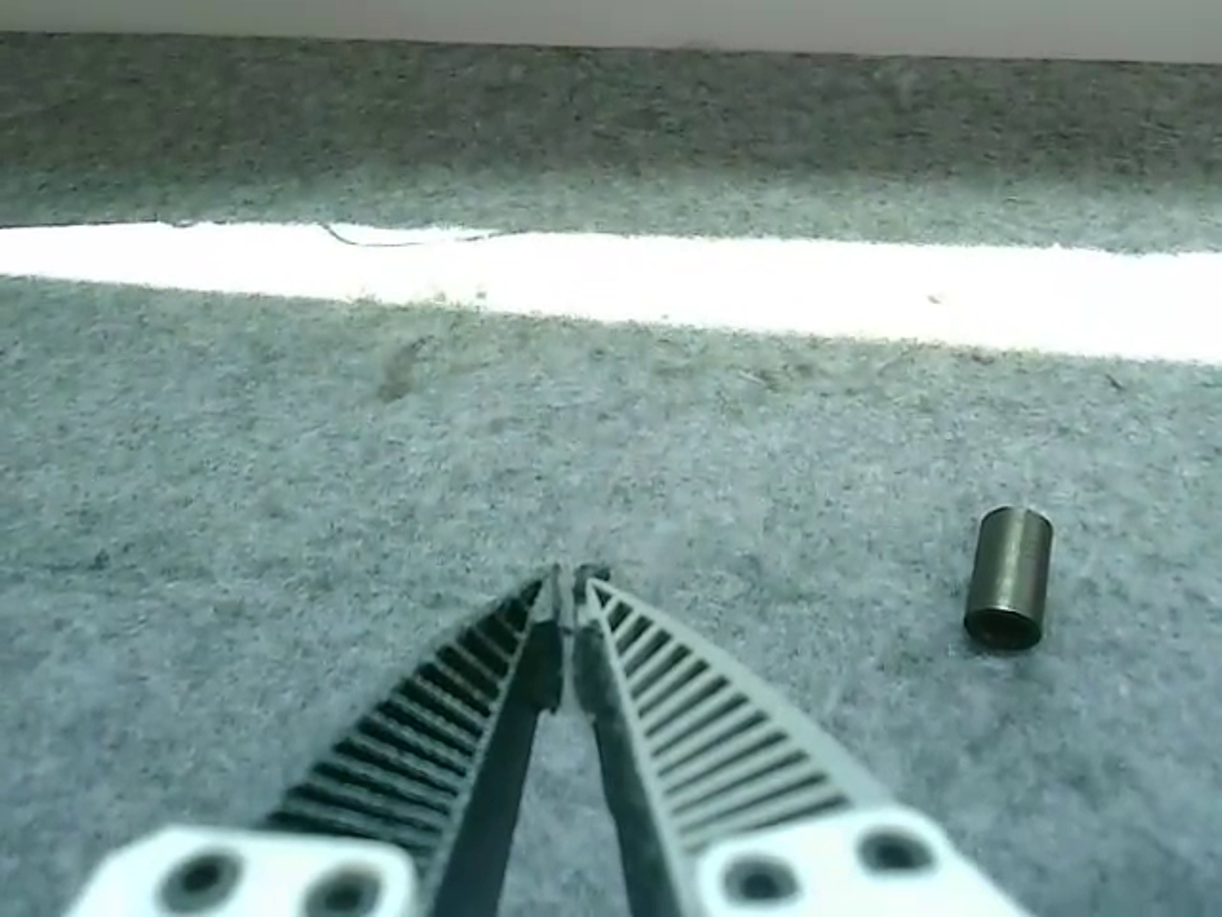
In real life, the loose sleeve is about 38 mm long.
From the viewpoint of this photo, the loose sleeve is 215 mm away.
